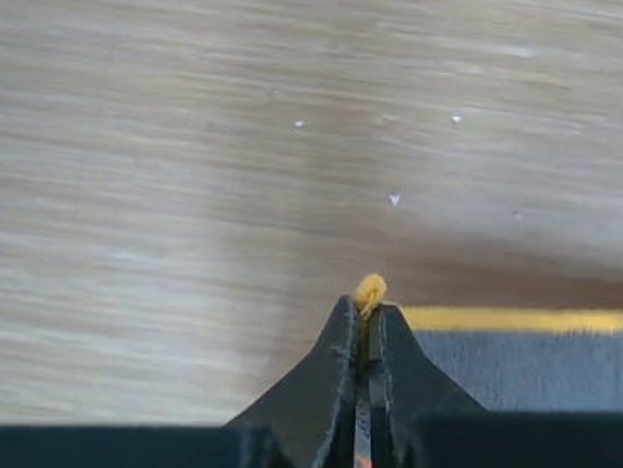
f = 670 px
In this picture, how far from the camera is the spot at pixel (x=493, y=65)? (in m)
0.337
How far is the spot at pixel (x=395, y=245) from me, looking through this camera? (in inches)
13.8
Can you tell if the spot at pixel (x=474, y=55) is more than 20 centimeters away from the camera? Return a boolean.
True
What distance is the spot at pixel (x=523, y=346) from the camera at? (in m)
0.344
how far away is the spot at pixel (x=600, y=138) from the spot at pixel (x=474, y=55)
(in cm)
7.9
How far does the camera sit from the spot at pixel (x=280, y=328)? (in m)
0.362
